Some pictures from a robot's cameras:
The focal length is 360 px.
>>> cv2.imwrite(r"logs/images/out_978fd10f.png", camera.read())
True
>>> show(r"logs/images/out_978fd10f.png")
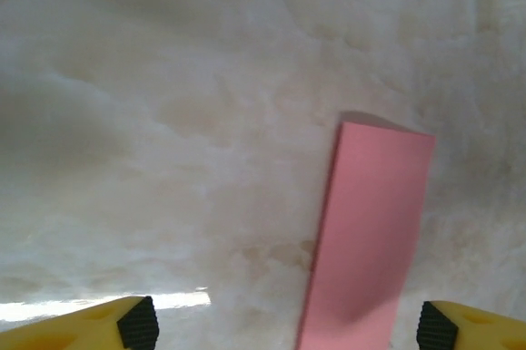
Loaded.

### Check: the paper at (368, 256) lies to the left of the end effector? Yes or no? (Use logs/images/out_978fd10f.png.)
No.

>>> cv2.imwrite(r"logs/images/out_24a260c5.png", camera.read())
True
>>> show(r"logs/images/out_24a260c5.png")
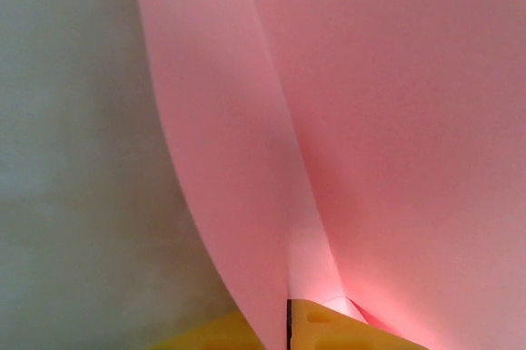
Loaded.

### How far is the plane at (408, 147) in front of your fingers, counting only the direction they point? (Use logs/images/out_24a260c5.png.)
1.1 cm.

